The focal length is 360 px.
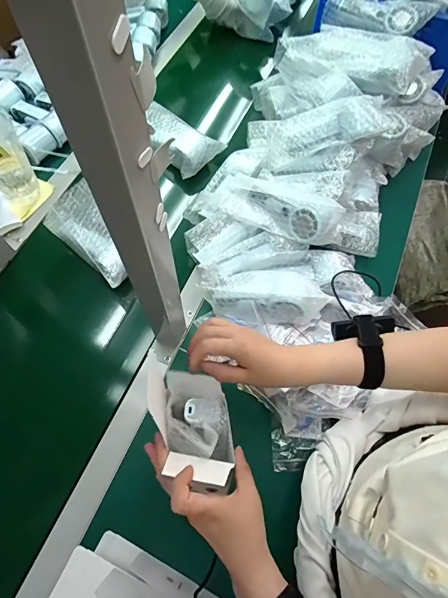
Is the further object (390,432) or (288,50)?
(288,50)

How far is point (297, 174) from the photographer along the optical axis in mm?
658

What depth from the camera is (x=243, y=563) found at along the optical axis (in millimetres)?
325

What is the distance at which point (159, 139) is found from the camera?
2.363ft

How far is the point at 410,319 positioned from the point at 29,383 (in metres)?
1.03

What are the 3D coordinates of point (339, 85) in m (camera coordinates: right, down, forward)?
(0.209, -0.386, 0.659)

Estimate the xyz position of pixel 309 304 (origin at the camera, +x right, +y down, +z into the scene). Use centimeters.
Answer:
(11.9, 0.8, 50.4)

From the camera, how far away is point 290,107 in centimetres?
75.5

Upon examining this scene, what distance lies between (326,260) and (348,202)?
4.73 inches

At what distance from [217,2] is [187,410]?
923mm

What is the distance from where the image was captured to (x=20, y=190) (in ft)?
2.15

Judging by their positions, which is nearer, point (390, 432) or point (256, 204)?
point (390, 432)

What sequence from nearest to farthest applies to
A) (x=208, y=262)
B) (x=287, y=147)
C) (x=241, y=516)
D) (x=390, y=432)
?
(x=241, y=516) → (x=390, y=432) → (x=208, y=262) → (x=287, y=147)

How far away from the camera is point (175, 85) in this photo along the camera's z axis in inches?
40.70

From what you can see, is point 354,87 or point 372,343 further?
point 354,87

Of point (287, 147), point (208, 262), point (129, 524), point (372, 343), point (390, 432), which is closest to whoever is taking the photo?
point (372, 343)

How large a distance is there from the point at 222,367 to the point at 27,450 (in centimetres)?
91.6

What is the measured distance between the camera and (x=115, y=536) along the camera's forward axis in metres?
0.48

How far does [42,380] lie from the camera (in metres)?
1.10

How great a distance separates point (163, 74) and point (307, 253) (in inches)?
29.63

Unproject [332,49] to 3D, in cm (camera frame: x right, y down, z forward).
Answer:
(20.3, -46.7, 68.2)

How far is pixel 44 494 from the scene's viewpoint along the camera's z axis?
1.02 m

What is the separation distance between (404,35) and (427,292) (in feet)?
1.93
